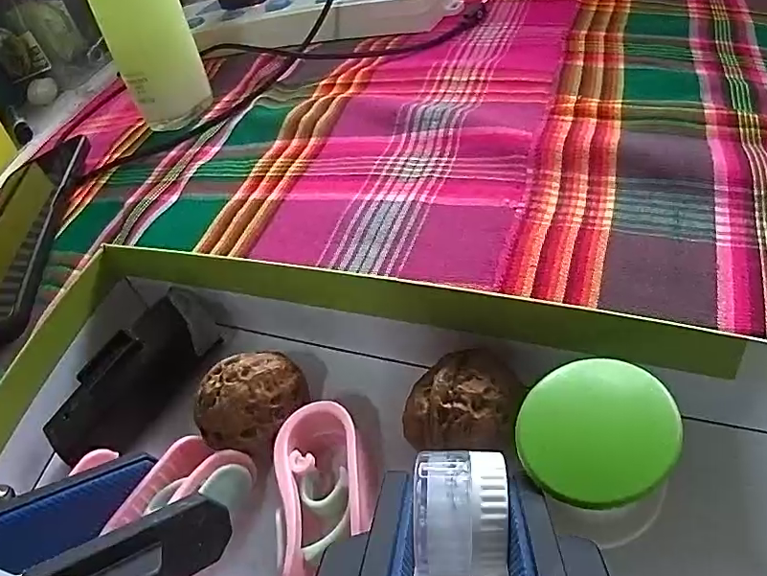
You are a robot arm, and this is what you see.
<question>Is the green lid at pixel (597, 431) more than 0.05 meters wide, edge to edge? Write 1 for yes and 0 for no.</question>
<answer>0</answer>
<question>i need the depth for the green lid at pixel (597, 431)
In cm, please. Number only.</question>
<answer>11.2</answer>
